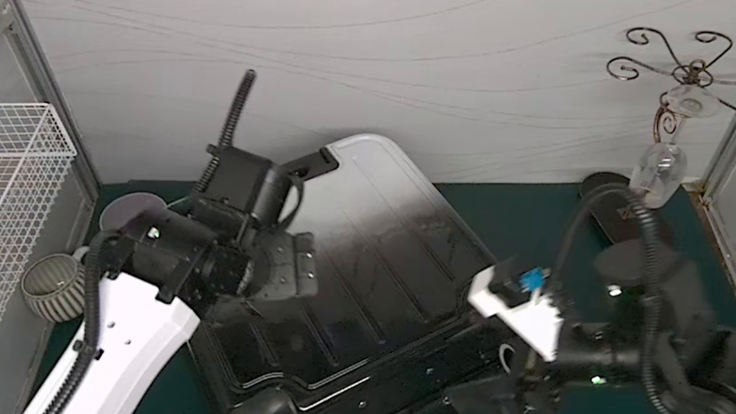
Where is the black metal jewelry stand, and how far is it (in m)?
(614, 207), 1.185 m
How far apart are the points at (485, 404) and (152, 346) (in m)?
0.285
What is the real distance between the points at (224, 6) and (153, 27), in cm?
14.0
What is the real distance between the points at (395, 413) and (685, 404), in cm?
39.7
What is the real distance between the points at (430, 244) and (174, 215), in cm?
41.8
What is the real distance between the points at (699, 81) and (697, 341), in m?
0.586
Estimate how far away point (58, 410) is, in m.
0.418
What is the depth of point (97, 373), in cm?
43.8
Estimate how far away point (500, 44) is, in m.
1.031
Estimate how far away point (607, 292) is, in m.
0.506
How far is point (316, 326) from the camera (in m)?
0.771
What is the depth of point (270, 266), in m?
0.624
